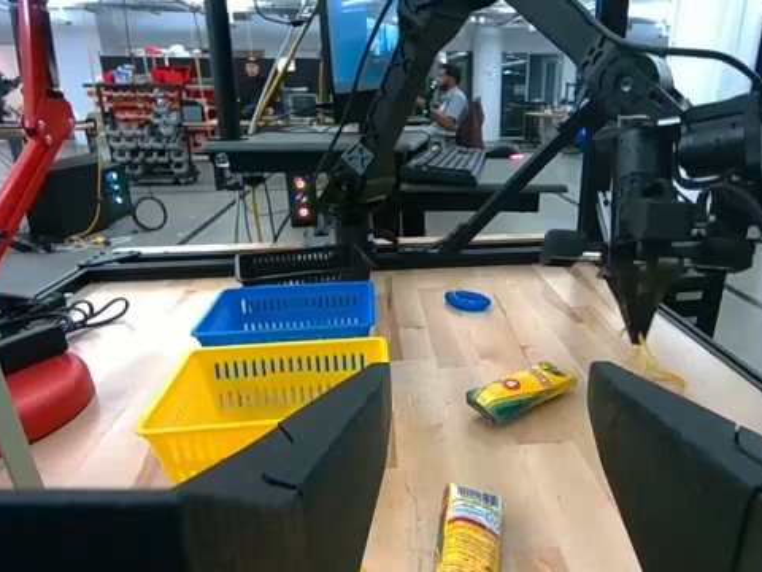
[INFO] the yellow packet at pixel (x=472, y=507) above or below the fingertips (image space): Below.
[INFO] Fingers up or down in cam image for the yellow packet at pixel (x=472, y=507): Down.
